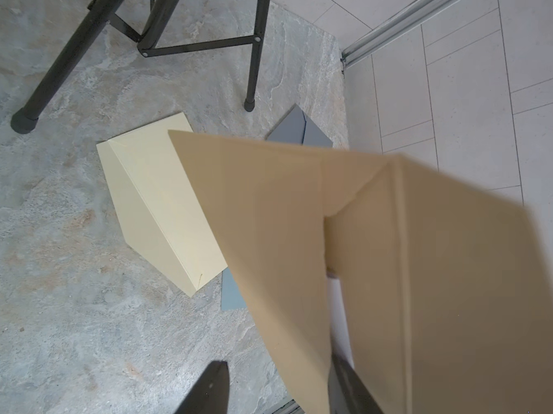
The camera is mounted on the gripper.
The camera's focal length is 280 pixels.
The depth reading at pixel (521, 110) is 49.4 centimetres.
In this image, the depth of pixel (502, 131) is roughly 51.5 centimetres.
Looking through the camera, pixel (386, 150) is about 68.6 centimetres away.
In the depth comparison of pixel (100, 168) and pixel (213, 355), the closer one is pixel (100, 168).
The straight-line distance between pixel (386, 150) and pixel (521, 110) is 25.7 centimetres.
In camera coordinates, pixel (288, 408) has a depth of 47.8 centimetres.
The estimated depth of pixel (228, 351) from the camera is 41.9 centimetres.
